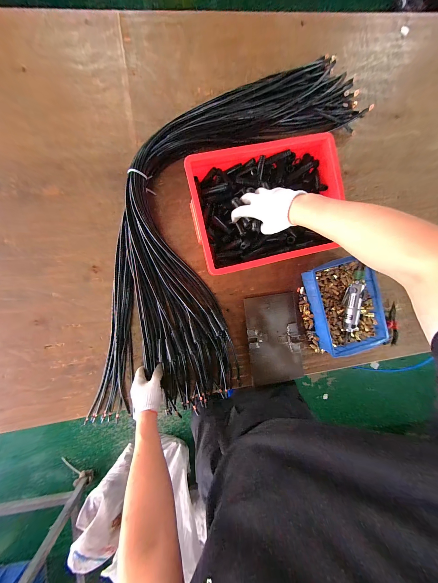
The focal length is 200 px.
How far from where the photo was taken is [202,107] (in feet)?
1.836

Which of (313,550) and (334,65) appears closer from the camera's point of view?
(313,550)

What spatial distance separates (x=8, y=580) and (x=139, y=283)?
2.412 metres

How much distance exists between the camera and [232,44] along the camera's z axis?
0.597 m

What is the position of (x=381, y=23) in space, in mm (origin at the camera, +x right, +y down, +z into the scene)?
(560, -924, 674)

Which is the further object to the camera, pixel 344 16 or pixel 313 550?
pixel 344 16

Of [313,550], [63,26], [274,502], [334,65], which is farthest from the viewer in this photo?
[334,65]

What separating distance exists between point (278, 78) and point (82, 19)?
587mm

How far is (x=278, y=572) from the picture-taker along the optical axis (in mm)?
186

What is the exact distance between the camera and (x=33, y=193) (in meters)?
0.576

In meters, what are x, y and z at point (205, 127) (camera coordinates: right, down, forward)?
(-0.041, -0.491, 0.584)

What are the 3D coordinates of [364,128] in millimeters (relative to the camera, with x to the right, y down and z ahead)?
(506, -566, 678)

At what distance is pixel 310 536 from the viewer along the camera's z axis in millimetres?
194

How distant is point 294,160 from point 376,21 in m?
0.656

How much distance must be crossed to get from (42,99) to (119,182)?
0.905 ft

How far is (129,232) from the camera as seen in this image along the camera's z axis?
1.880 feet

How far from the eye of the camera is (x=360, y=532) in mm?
175

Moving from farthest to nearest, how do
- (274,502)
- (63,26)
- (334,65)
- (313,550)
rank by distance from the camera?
(334,65)
(63,26)
(274,502)
(313,550)

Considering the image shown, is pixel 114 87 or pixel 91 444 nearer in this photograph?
pixel 114 87

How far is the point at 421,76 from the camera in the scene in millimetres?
699

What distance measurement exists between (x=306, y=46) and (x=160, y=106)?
20.73 inches

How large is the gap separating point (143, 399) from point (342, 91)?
113.1 centimetres

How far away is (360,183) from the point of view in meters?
0.709
